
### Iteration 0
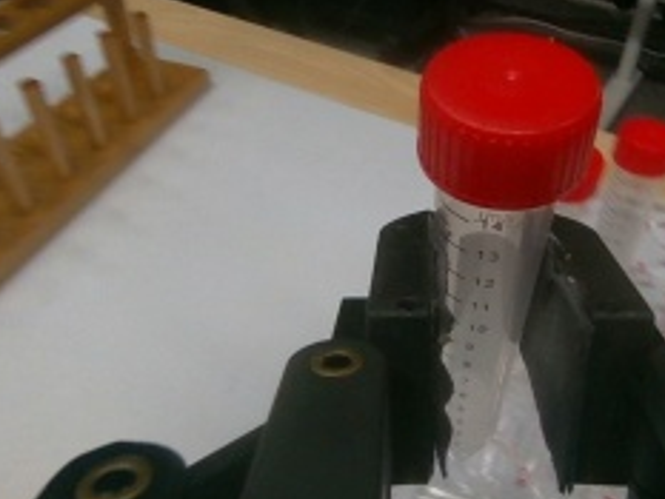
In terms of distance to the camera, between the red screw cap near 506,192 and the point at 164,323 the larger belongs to the point at 164,323.
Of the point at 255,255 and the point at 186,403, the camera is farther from the point at 255,255.

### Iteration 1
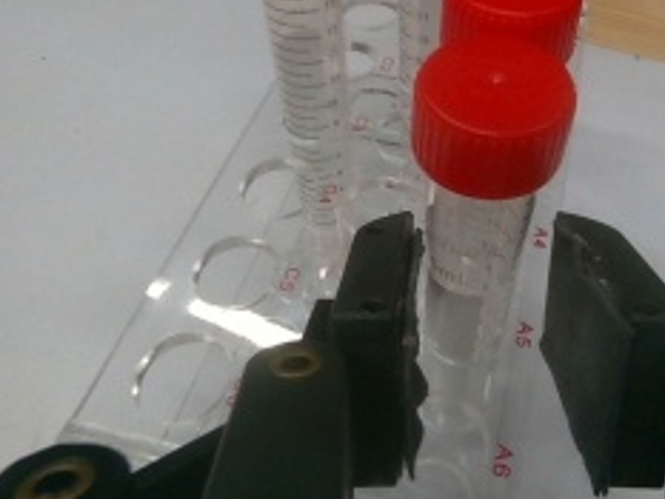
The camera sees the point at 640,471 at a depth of 73 mm.
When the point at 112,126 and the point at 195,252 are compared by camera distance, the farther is the point at 112,126.

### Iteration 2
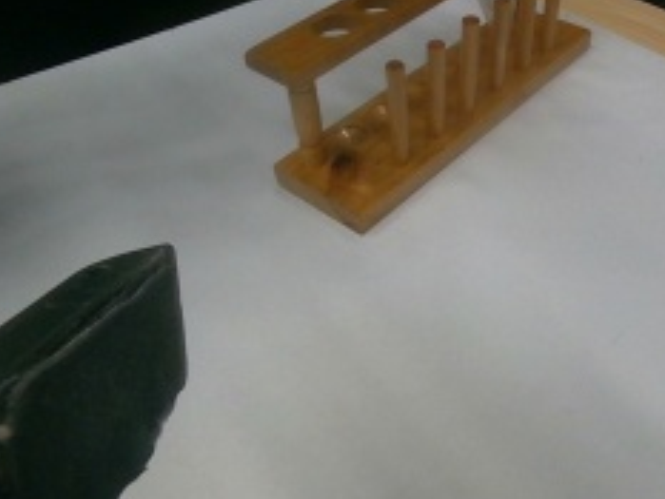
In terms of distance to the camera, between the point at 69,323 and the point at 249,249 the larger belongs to the point at 249,249.

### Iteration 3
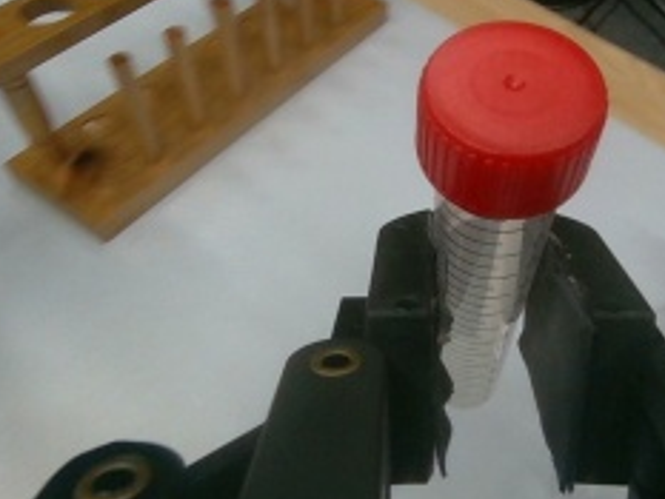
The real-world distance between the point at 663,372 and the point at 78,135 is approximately 326 mm.
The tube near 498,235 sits 66 mm from the camera.
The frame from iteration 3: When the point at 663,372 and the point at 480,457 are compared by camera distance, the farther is the point at 480,457.
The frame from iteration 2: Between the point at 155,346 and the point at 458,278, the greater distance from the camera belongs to the point at 458,278.
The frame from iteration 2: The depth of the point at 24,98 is 465 mm.
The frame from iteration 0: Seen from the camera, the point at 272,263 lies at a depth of 331 mm.
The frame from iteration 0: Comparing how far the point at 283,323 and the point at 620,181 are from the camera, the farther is the point at 283,323.
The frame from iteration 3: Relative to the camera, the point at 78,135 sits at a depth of 337 mm.
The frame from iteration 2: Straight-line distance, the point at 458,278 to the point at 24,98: 344 mm.
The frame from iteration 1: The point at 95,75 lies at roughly 290 mm from the camera.
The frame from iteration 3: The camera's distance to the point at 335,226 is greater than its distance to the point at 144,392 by 48 mm.
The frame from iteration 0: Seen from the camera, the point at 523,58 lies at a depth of 58 mm.
